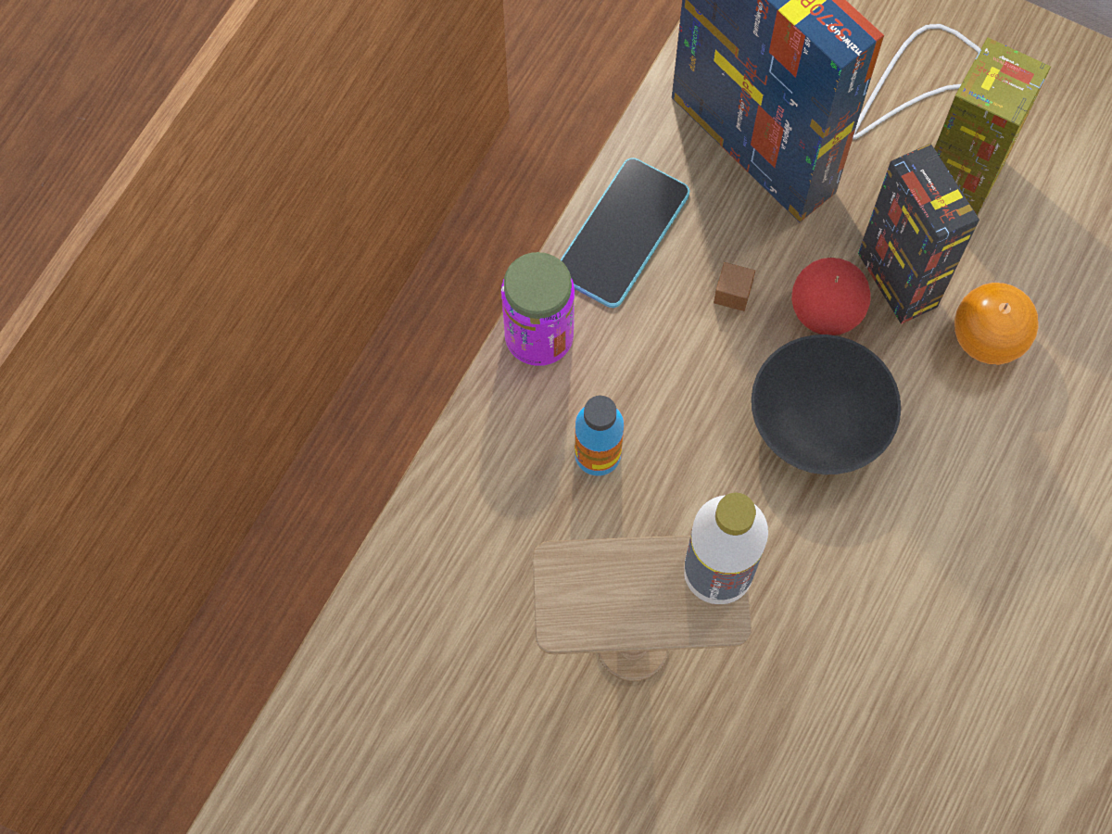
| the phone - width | 0.07 m |
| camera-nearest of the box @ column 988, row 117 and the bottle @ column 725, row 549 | the bottle |
